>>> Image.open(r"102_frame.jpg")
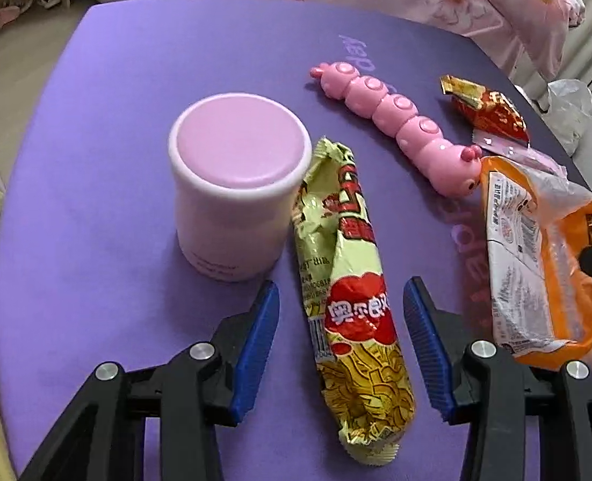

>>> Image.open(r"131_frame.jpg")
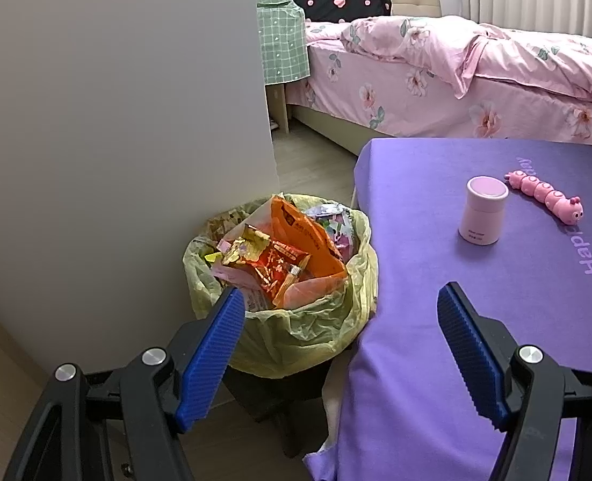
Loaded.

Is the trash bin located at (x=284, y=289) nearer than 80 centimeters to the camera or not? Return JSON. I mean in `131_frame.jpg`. {"answer": true}
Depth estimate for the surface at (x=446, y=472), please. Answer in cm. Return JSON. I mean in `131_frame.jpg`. {"answer_cm": 17.3}
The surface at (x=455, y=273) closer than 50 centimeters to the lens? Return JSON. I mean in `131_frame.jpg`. {"answer": true}
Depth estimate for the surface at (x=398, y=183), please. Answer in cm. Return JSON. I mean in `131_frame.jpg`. {"answer_cm": 47.8}
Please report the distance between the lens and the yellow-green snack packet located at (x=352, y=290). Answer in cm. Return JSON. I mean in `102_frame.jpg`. {"answer_cm": 11.3}
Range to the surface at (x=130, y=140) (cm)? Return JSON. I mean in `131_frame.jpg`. {"answer_cm": 34.7}
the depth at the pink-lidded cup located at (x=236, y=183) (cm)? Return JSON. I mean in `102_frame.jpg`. {"answer_cm": 9.9}
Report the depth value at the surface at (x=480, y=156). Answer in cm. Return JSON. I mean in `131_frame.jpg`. {"answer_cm": 50.7}
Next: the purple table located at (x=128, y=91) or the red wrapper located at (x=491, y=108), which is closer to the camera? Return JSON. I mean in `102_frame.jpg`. {"answer": "purple table"}
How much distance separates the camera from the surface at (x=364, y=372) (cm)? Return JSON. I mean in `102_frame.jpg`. {"answer_cm": 10.6}
